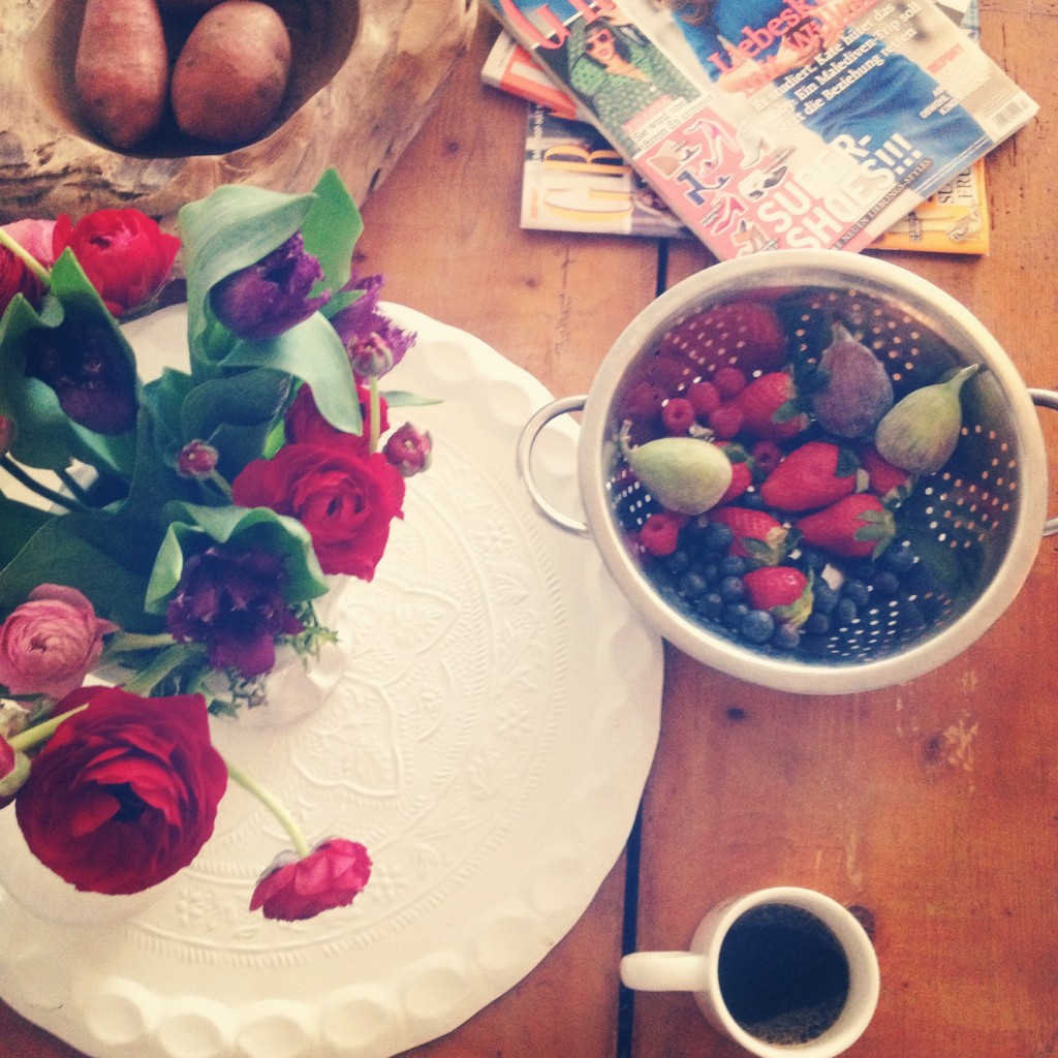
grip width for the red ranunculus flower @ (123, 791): 3 in
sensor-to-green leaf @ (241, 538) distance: 22 in
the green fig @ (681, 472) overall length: 2 in
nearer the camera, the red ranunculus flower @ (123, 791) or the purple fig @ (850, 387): the red ranunculus flower
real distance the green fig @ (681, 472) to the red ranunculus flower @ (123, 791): 13 in
